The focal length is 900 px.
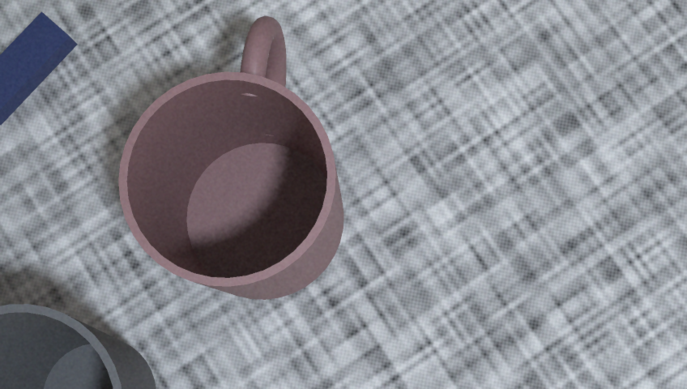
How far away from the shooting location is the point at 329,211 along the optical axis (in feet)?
1.04

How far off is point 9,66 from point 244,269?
149mm

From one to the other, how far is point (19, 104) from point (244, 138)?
0.380 feet

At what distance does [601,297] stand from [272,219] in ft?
0.52

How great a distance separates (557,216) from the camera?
0.43 m

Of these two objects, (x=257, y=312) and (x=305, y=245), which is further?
(x=257, y=312)

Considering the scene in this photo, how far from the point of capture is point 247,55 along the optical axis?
342 millimetres

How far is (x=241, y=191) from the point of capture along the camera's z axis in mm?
428

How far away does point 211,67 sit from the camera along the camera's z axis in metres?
0.44

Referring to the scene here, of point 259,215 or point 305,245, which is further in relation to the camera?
point 259,215

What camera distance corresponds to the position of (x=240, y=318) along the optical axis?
0.42 metres

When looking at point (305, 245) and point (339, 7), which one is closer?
point (305, 245)

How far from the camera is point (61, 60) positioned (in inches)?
17.47

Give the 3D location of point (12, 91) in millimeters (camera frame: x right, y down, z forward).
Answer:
(-157, -49, 430)

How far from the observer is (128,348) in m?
0.40

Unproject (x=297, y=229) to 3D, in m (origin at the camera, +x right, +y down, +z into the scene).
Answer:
(-0.021, 0.017, 0.424)

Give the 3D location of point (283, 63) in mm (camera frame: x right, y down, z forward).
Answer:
(-26, -58, 398)

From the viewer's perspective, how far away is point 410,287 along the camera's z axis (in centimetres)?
42.3

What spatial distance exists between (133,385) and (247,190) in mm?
115

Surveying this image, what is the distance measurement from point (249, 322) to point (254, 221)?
0.155 feet

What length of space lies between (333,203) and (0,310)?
12.6cm
